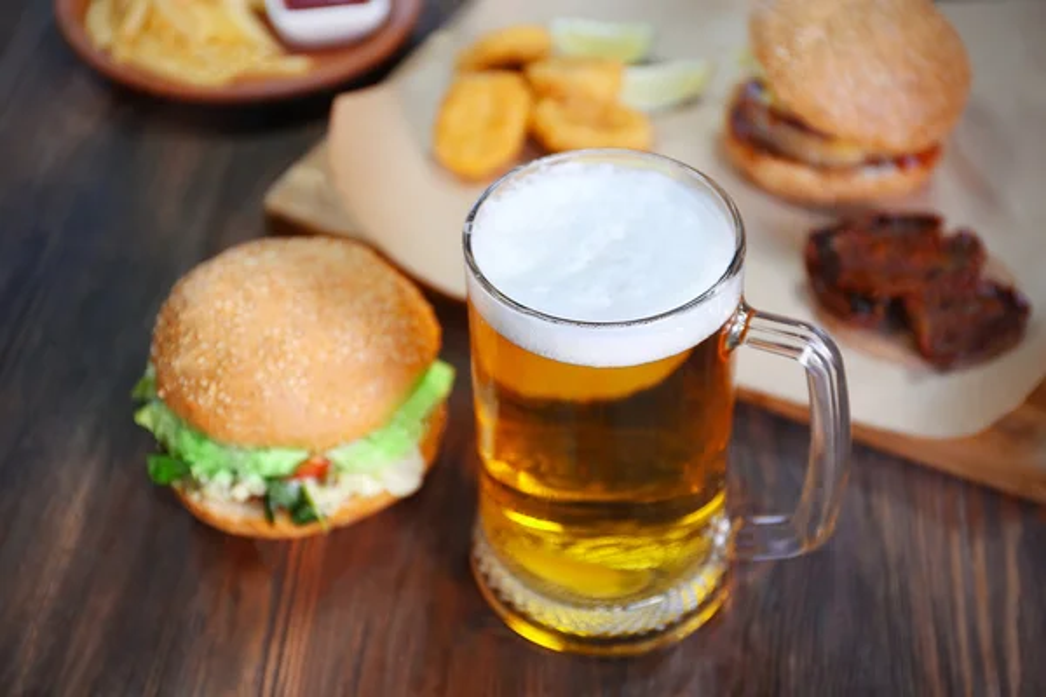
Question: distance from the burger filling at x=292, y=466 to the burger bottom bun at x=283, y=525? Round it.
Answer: 2 centimeters.

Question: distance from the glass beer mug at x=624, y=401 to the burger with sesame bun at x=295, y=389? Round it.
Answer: 12 centimeters.

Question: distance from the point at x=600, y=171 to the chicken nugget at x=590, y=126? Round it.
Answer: 24 centimeters.

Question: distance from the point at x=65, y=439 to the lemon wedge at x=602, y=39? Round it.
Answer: 33 centimeters.

